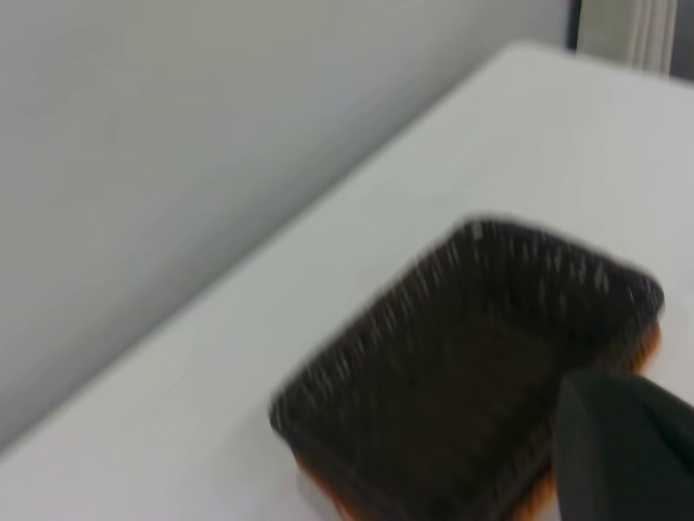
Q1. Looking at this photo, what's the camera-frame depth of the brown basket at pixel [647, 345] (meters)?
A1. The depth is 0.560 m.

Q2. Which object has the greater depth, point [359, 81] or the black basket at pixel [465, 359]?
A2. My answer is point [359, 81].

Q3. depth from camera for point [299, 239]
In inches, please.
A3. 33.3 in.

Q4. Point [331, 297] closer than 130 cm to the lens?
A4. yep

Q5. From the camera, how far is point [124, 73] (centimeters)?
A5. Looks like 64.2 cm.

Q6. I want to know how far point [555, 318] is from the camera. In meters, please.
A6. 0.661 m, roughly.

